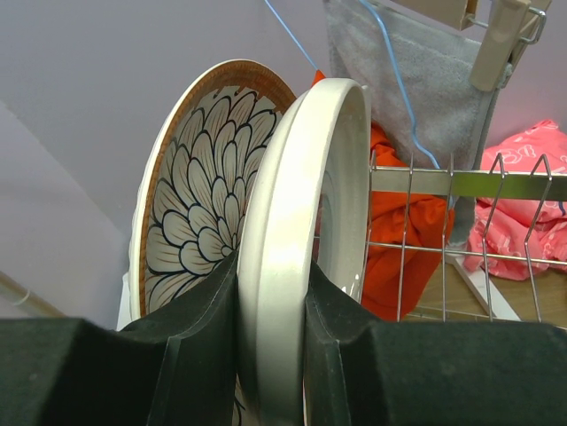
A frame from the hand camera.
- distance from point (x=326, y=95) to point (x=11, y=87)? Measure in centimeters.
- Best guess: 62.4 centimeters.
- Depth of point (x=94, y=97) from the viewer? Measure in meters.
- Approximately 0.565 meters.
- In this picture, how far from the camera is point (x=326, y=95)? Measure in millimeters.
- Approximately 131 millimeters.
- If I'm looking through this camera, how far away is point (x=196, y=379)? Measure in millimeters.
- Looks like 67 millimeters.
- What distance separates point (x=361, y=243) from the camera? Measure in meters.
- The depth is 0.267 meters.
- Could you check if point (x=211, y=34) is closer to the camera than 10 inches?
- no
